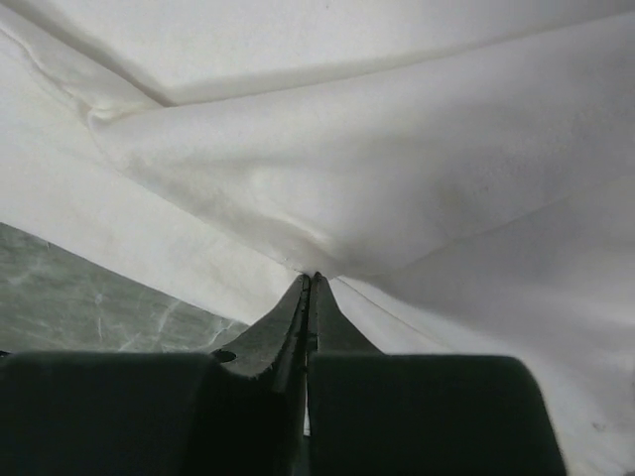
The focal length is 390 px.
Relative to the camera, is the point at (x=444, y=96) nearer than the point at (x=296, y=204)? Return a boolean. True
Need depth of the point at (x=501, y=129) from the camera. Roughly 0.115 m.
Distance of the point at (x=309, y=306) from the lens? Roughly 0.111 m.
